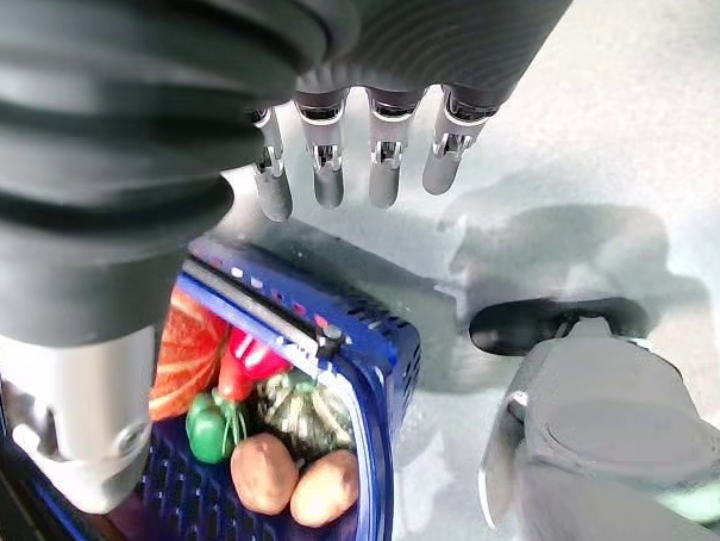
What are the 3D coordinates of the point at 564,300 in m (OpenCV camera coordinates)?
(0.289, 0.043, 0.542)

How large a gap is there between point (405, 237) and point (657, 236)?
33.1 centimetres

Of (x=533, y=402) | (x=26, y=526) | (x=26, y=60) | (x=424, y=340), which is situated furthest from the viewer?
(x=424, y=340)

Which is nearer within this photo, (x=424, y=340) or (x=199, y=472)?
(x=199, y=472)

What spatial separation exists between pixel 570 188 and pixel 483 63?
52.2 centimetres

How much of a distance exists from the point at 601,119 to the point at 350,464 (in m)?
0.55

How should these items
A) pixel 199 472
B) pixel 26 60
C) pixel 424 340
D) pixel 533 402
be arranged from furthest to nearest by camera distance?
pixel 424 340 → pixel 199 472 → pixel 533 402 → pixel 26 60

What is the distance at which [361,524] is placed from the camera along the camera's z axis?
0.861 ft

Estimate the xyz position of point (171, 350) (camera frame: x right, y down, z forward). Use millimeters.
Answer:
(-216, 92, 425)

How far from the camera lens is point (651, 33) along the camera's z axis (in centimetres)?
51.0

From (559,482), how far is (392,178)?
6.89 inches

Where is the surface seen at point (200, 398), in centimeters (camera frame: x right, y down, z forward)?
(-20.3, 16.3, 46.9)

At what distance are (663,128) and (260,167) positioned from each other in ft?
1.90

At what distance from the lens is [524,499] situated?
0.641 feet

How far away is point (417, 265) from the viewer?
0.60m

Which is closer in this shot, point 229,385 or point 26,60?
point 26,60

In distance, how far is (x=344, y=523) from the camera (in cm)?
39.6

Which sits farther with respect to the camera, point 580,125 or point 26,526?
point 580,125

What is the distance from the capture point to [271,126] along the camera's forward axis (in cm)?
13.3

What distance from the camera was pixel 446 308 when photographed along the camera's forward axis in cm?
58.9

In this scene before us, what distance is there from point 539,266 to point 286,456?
1.415 feet

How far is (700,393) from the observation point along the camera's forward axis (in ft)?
1.63

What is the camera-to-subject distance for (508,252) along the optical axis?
1.842ft
